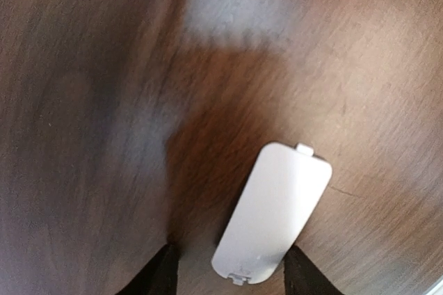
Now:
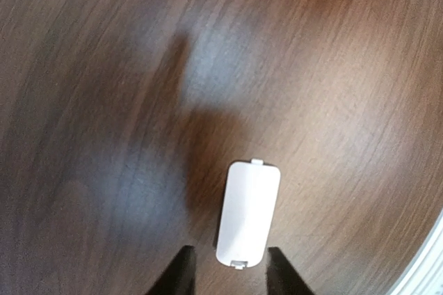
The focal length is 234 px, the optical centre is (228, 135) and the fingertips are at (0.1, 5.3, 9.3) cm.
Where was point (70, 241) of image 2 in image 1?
[62, 179]
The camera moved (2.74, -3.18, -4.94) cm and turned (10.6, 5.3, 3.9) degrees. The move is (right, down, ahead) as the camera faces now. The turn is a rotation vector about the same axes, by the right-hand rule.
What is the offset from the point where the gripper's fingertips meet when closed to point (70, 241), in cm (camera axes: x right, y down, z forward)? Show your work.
Same point in image 1: (62, 179)
Lens distortion: too large to triangulate
Estimated depth ≈ 12.0 cm
Right of the camera ≈ -10.5 cm
Down from the camera ≈ 7.0 cm
From the fingertips = (right, down, depth) - fingertips = (-10.5, 7.0, 12.0) - (0.1, 5.3, 9.3) = (-10.6, 1.7, 2.7) cm
Between the fingers? no
